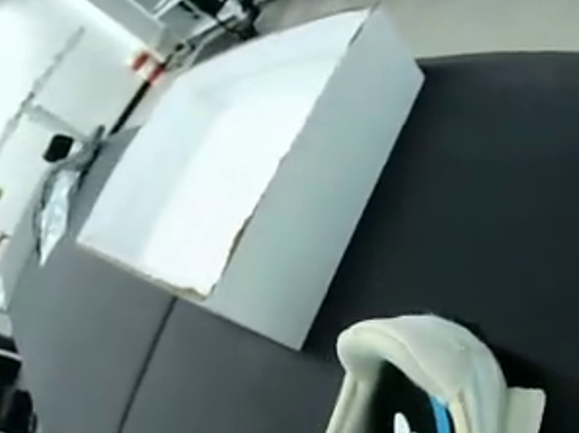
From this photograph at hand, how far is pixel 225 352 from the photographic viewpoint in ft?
1.197

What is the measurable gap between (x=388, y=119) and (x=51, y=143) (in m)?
2.895

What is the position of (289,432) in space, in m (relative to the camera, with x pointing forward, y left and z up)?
(0.275, 0.003, -0.157)

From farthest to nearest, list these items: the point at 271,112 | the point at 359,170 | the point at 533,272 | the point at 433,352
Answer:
the point at 271,112, the point at 359,170, the point at 533,272, the point at 433,352

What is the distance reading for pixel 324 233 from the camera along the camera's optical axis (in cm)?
31.4

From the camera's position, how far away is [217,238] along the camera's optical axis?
1.536 ft

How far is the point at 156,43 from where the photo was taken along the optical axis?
455.2 cm

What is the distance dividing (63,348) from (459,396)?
0.749 m

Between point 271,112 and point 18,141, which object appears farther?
point 18,141

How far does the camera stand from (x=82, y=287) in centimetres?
72.6

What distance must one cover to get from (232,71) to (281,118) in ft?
0.324

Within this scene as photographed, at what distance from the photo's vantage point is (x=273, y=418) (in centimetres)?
29.1

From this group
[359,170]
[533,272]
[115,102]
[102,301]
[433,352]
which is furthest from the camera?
[115,102]

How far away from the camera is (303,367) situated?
0.980ft

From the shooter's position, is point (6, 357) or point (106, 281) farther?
point (6, 357)

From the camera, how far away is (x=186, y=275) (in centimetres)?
47.1

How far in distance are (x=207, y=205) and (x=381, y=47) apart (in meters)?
0.292

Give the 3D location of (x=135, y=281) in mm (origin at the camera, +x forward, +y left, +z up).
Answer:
(565, 224, -85)

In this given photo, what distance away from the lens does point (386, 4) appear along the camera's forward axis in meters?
2.262

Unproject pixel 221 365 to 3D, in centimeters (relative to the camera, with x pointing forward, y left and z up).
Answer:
(36.0, 6.5, -13.4)

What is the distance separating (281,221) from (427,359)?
167 millimetres

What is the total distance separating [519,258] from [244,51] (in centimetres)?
39.3
